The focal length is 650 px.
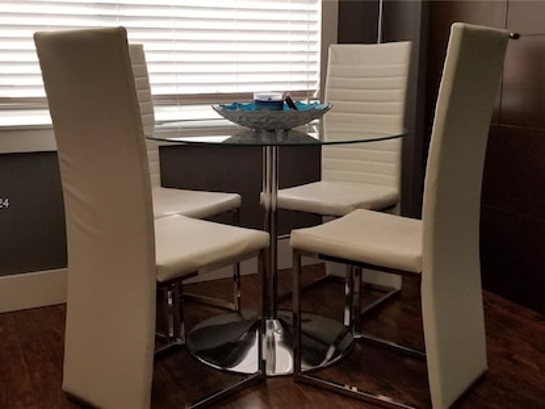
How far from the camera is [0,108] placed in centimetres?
265

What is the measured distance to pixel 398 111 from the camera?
9.12 feet

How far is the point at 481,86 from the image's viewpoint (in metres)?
1.85

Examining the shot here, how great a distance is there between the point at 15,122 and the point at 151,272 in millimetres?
1281

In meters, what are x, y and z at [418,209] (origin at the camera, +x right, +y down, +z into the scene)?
(0.73, 0.03, 3.30)

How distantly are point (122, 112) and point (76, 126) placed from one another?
20 cm

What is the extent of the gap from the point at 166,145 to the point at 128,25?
542mm

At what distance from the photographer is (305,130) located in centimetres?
233

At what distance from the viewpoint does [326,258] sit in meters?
2.06

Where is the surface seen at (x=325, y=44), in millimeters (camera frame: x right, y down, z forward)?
(258, -787, 3206)

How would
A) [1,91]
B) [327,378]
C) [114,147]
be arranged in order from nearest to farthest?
[114,147] → [327,378] → [1,91]

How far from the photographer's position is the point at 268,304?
2.44 metres

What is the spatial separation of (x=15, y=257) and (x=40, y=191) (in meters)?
0.30

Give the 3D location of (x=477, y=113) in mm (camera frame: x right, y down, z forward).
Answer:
(587, -260, 1879)

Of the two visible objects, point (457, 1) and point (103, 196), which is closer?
point (103, 196)

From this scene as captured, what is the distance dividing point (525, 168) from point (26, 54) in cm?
209

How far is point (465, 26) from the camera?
1.70 m

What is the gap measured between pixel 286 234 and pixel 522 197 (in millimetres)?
1165

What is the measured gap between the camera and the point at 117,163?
1695 millimetres

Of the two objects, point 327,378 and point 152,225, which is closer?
point 152,225

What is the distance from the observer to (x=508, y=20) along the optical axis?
2.70m

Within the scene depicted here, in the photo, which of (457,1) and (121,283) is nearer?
(121,283)

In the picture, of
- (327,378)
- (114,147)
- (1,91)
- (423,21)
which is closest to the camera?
(114,147)
